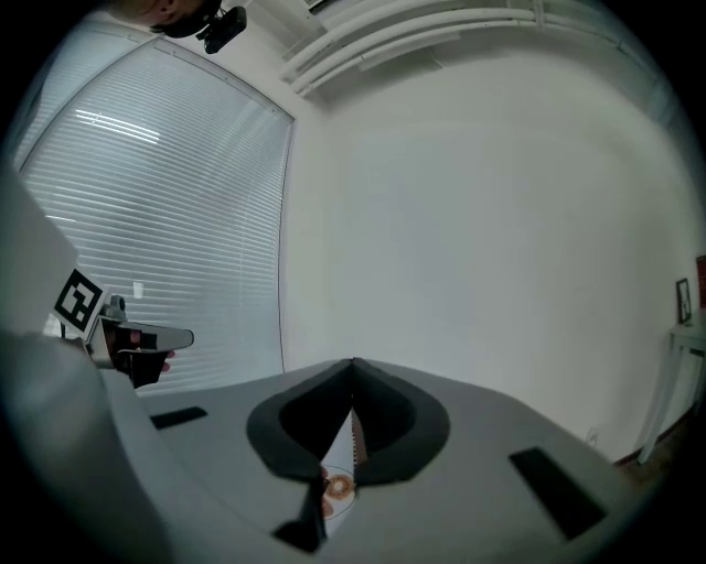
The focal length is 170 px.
**So how far away from us is the point at x=493, y=369 in this picture?
1) 46.0 cm 2) 94.1 cm**
1

**How far away from the viewer does the point at x=298, y=269 sit?
1) 21.0 cm 2) 77.0 cm 3) 40.2 cm**
2

**camera to the point at x=409, y=252 distance pls
1) 124.3 cm 2) 224.9 cm 3) 68.7 cm**
3

**How far from the camera would you say the point at x=456, y=149 is?
1) 58.8 cm 2) 35.0 cm**
1

